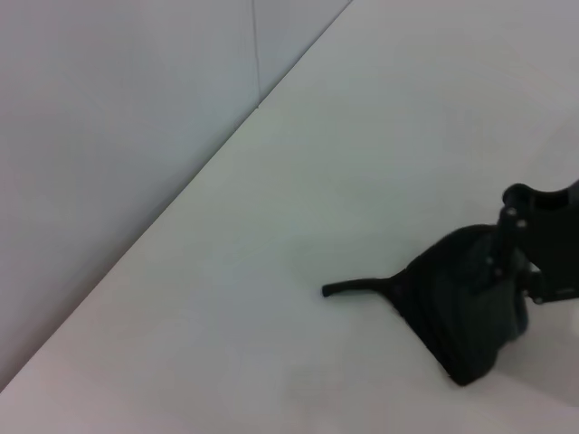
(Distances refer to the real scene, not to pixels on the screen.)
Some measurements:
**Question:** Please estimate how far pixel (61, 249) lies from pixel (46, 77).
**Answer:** about 12.5 cm

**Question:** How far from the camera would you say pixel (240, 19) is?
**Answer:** about 48.6 cm

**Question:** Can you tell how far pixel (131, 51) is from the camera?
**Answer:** about 37.9 cm

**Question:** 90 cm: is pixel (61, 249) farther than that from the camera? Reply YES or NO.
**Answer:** NO

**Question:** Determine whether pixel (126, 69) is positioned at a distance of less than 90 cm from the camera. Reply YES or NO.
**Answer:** YES

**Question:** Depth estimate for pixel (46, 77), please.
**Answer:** about 32.4 cm

